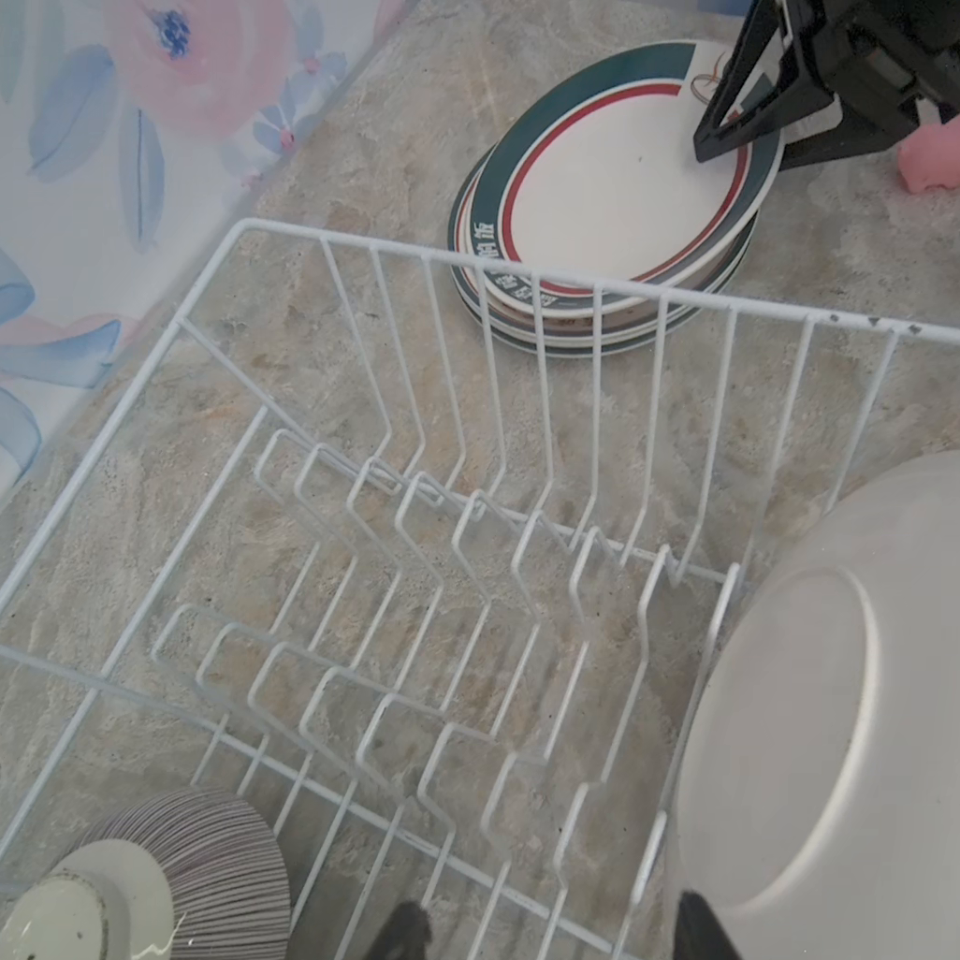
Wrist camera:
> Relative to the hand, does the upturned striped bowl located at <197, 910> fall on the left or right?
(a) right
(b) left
(b) left
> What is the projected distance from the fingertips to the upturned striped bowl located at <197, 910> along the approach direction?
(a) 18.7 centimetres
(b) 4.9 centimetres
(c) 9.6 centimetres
(c) 9.6 centimetres
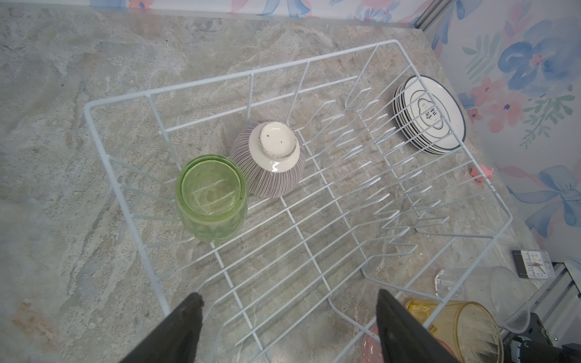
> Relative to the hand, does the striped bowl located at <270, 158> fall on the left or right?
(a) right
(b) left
(b) left
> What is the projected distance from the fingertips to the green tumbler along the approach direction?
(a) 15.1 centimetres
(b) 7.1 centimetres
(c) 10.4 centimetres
(c) 10.4 centimetres
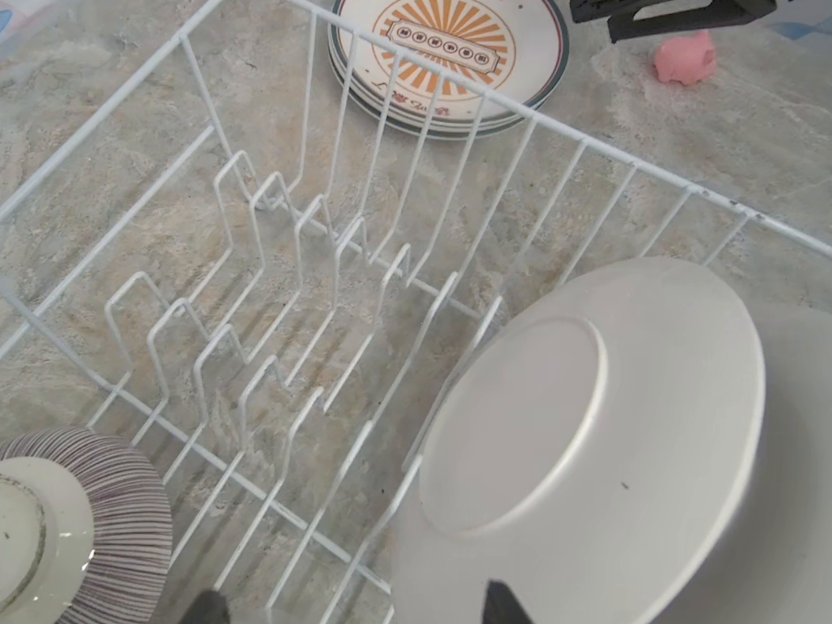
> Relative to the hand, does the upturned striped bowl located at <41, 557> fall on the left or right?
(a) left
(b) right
(a) left
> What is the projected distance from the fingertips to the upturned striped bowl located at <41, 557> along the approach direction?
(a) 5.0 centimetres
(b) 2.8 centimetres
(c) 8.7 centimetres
(c) 8.7 centimetres
